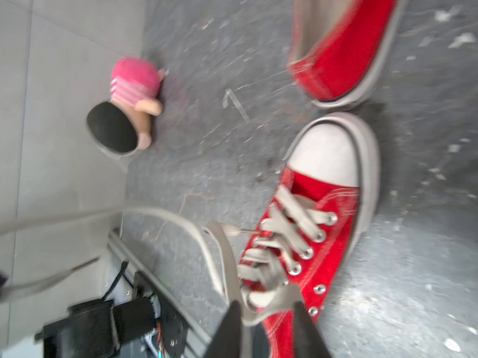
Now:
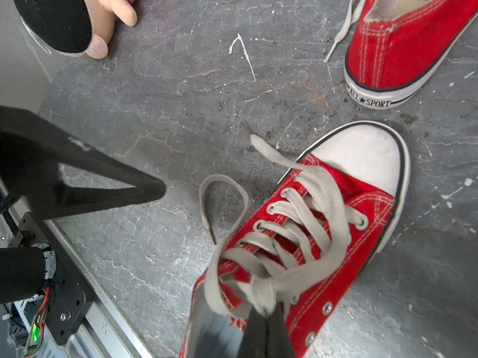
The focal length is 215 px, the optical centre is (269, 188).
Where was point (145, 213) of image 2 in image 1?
[203, 253]
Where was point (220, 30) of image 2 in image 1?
[214, 91]
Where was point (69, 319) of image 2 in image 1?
[176, 344]
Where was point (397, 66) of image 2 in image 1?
[338, 78]
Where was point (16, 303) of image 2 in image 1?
[146, 338]
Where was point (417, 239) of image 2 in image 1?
[418, 219]
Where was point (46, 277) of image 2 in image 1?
[156, 316]
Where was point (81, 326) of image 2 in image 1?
[186, 348]
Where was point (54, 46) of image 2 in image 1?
[120, 150]
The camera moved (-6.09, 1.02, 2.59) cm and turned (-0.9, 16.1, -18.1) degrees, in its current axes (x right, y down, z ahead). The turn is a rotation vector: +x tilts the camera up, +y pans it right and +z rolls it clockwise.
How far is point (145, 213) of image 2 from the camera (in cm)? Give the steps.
In image 1: (203, 253)
Lens distortion: small
Corrected for the turn = (203, 253) rotated by (0.9, -16.1, 18.1) degrees = (110, 221)
Parallax in x = 110 - 145 = -35 px
Pixels from centre = 110 - 269 = -159 px
Depth = (focal length * move right - pixels from centre * move ahead) / parallax = (215 * (-6.09) - (-159) * 2.59) / (-35) = (-1309.35 - (-411.81)) / (-35) = -897.54 / (-35) = 25.6 cm
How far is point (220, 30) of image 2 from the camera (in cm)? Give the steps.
In image 1: (214, 91)
Lens distortion: small, but non-square pixels can throw off triangulation
Depth by eye ~ 27.0 cm
